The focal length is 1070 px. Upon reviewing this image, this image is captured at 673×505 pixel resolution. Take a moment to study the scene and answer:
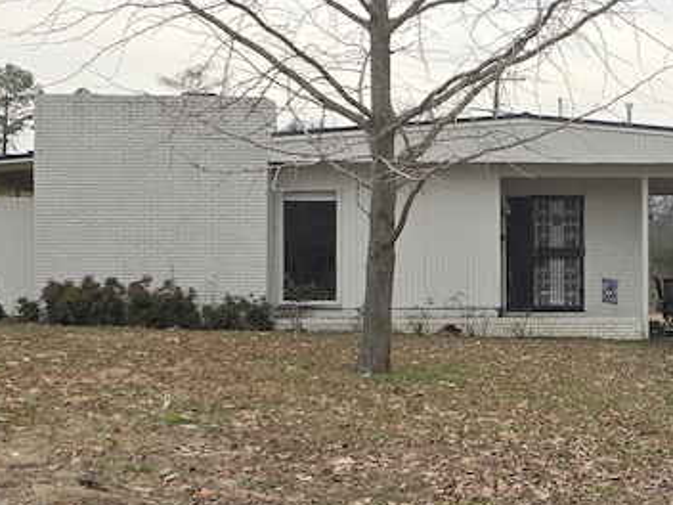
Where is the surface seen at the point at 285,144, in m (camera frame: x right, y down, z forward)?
(-0.78, -1.69, 16.81)

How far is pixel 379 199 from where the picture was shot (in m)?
10.8

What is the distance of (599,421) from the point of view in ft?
29.7

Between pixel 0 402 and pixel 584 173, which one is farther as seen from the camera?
pixel 584 173

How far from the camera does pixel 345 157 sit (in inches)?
636

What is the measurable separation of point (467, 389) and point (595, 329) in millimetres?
7110

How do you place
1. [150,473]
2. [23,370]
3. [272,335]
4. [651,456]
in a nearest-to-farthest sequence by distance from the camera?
[150,473], [651,456], [23,370], [272,335]

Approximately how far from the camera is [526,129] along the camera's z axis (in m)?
16.1

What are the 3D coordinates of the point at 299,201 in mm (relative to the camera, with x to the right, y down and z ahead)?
(-595, -821, 17374)

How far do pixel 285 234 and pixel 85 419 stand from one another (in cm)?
980

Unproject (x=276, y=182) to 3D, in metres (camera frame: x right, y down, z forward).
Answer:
(-0.94, -1.10, 16.97)

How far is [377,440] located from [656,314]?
17.1 metres

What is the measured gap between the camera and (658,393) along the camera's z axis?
10.9 metres

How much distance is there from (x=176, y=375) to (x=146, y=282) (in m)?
6.87

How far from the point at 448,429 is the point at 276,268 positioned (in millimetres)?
9182

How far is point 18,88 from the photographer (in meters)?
47.1

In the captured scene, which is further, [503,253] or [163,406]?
[503,253]

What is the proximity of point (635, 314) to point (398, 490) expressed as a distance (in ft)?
39.8

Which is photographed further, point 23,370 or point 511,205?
point 511,205

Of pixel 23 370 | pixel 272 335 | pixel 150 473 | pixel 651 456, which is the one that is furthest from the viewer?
pixel 272 335

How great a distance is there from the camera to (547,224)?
59.1 ft

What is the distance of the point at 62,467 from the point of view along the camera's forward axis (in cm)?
615

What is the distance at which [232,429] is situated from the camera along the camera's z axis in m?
7.71
